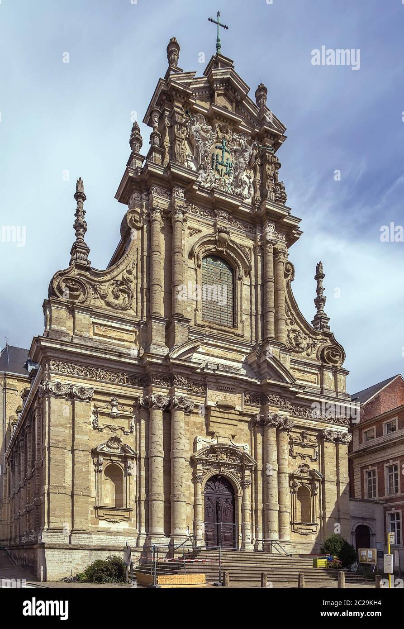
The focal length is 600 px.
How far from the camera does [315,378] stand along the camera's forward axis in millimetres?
31672

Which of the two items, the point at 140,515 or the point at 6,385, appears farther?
the point at 6,385

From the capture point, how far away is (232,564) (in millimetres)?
22641

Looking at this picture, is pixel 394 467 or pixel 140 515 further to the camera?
pixel 394 467

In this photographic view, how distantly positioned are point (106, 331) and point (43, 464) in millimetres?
6210

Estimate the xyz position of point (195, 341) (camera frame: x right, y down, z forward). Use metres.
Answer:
(-0.31, 1.24, 27.17)

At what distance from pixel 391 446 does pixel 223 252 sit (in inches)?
620

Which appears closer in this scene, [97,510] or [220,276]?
[97,510]

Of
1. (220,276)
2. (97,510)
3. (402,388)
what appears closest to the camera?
(97,510)

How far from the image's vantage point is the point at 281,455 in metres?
28.3

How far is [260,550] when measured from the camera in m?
26.5

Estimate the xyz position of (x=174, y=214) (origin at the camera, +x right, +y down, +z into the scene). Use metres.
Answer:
(-1.32, -4.86, 29.19)

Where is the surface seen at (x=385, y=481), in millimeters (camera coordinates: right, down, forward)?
(10918, 9961, 35844)

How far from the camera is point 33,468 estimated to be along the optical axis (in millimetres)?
26922

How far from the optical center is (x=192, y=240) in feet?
98.1

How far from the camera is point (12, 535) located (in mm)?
37250

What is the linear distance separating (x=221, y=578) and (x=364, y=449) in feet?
66.9

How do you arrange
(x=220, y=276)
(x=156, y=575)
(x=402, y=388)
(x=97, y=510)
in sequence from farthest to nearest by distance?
(x=402, y=388)
(x=220, y=276)
(x=97, y=510)
(x=156, y=575)

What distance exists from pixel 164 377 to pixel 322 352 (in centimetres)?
1007

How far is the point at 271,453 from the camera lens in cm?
2798

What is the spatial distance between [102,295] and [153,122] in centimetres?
1013

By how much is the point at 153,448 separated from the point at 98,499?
3.06 meters

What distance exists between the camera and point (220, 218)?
30984mm
